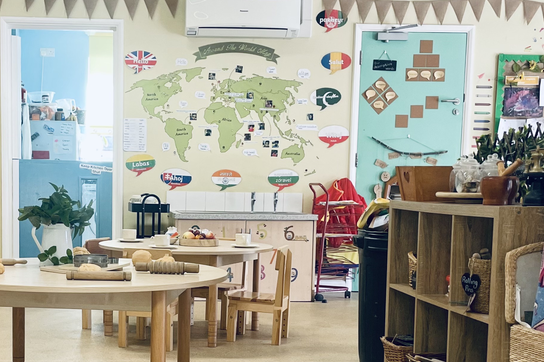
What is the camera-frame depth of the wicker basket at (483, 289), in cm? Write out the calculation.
Edges: (479, 254), (476, 312)
True span across the line of sight ≈ 23.0 cm
Apparent span = √((479 - 476)² + (312 - 254)²) = 58 px
Focal length ≈ 830 px
Depth = focal length · true span / apparent span = 830 · 23.0 / 58 = 329.1 cm
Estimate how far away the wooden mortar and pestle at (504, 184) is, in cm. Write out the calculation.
Edges: (512, 163), (512, 204)
True span across the line of sight ≈ 16.1 cm
Apparent span = 204 - 163 = 41 px
Depth = focal length · true span / apparent span = 830 · 16.1 / 41 = 325.9 cm
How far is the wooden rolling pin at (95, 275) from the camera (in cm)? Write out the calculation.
Edges: (65, 275), (132, 275)
True span across the line of sight ≈ 20.8 cm
Apparent span = 132 - 65 = 67 px
Depth = focal length · true span / apparent span = 830 · 20.8 / 67 = 257.7 cm
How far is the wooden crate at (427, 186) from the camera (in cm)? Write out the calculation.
Edges: (398, 183), (449, 183)
True span across the line of sight ≈ 24.4 cm
Apparent span = 449 - 398 = 51 px
Depth = focal length · true span / apparent span = 830 · 24.4 / 51 = 397.1 cm
